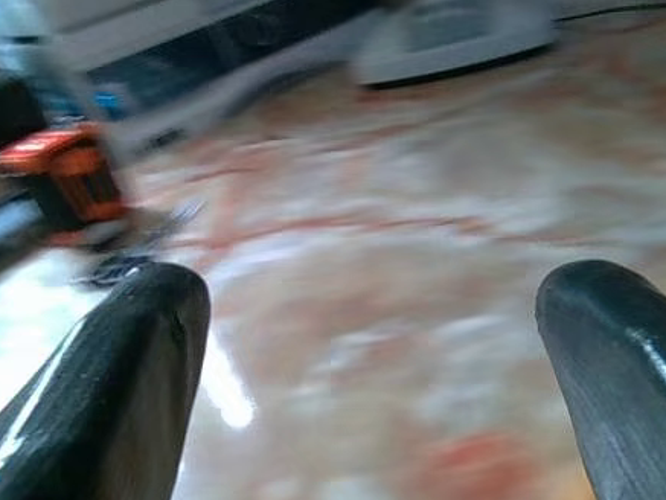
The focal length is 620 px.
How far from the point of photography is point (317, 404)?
0.942 feet

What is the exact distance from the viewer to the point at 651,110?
475mm

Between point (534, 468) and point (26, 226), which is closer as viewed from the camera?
point (534, 468)

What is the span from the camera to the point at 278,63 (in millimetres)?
940

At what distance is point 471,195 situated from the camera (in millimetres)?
429

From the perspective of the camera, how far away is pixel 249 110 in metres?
0.776

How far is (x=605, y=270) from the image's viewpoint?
93 mm

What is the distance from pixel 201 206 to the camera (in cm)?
54.1

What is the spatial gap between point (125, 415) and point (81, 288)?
0.431 metres

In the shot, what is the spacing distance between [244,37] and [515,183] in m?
0.617

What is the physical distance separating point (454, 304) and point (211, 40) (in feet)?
2.308

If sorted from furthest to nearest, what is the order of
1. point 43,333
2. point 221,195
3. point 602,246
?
point 221,195 > point 43,333 > point 602,246

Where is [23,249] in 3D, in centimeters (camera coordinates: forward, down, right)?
(56.4, 0.0, -28.6)

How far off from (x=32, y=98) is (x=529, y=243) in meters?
0.791

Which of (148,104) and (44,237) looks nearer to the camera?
(44,237)

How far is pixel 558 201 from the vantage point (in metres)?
0.393

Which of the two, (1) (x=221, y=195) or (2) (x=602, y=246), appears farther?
(1) (x=221, y=195)

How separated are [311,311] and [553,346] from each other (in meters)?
0.264

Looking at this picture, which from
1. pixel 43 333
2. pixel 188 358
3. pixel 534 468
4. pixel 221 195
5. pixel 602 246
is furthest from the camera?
pixel 221 195

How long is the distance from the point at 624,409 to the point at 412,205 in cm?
37.1

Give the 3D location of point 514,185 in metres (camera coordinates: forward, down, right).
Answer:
(0.428, -0.045, 0.126)

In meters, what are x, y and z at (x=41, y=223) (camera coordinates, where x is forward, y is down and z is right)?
(0.544, -0.023, -0.259)

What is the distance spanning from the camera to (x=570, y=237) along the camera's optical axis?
0.356 metres
